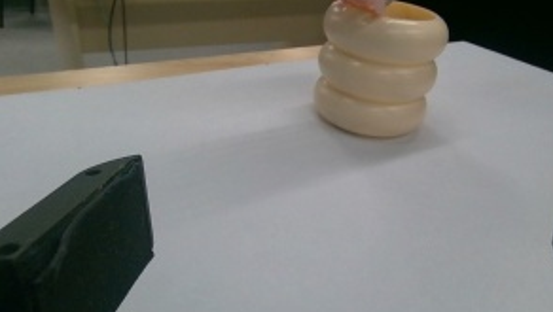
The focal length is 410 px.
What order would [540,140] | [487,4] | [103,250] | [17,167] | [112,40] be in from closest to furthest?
[103,250], [17,167], [540,140], [487,4], [112,40]

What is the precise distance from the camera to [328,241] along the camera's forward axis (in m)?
0.236

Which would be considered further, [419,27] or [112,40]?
[112,40]

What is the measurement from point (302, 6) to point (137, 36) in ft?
2.345

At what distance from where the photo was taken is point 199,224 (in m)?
0.242

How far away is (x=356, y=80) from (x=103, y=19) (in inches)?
53.69

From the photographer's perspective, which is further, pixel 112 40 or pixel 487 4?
pixel 112 40

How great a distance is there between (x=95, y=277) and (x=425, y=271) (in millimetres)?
191

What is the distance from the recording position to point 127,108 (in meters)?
0.360

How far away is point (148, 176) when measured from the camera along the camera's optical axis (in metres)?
0.281

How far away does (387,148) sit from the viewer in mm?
339

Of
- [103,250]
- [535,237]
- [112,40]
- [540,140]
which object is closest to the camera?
[103,250]

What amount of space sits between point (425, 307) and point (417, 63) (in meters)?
0.192

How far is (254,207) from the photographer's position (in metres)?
0.259

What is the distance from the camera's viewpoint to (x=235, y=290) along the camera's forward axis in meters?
0.202

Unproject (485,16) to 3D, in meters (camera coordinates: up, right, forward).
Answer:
(0.439, 0.655, 1.240)

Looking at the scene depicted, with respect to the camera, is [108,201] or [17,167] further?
[17,167]

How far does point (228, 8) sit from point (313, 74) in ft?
4.279

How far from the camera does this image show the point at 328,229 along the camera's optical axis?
245mm

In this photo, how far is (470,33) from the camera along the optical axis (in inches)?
51.02

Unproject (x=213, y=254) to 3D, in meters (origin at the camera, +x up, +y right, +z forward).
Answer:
(-0.053, -0.033, 0.222)

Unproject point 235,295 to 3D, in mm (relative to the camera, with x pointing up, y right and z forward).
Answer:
(-68, -19, 199)

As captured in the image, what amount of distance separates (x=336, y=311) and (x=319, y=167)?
0.130 metres
